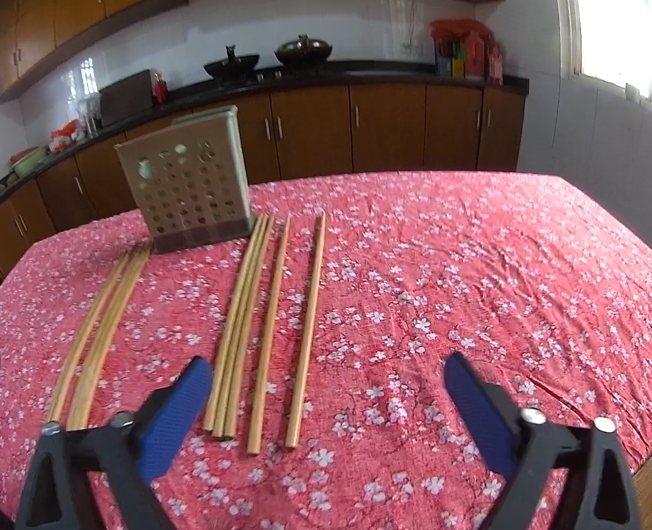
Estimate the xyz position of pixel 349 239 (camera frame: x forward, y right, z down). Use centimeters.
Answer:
(31.6, 2.6, -2.7)

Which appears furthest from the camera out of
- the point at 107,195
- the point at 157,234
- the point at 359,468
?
the point at 107,195

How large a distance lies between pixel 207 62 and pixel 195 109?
64.1cm

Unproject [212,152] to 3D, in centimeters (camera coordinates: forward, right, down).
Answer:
(26.7, -11.5, -11.5)

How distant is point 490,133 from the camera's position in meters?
1.458

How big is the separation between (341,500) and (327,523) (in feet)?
0.053

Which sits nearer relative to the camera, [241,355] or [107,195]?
[241,355]

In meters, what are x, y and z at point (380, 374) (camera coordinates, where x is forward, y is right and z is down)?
(0.183, 0.036, 0.072)

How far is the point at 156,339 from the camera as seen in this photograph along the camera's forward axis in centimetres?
21.6

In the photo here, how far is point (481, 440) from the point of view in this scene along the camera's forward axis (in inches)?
2.78

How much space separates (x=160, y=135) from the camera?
23.7 centimetres

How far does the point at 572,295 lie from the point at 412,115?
1427 millimetres

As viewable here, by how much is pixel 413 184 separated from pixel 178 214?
0.337 metres

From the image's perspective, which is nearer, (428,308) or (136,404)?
(136,404)

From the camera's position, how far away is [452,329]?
0.209 meters

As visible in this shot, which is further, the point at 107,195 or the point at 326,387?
the point at 107,195

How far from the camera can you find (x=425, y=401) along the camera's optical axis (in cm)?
16.5

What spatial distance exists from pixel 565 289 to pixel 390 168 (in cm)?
143.8

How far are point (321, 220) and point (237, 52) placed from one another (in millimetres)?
1795

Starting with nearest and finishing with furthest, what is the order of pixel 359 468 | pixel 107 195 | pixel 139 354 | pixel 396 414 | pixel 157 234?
pixel 359 468 → pixel 396 414 → pixel 139 354 → pixel 157 234 → pixel 107 195

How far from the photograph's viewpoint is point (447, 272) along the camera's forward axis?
26.2 cm

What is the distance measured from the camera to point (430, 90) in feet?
4.211

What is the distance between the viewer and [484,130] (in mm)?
1444
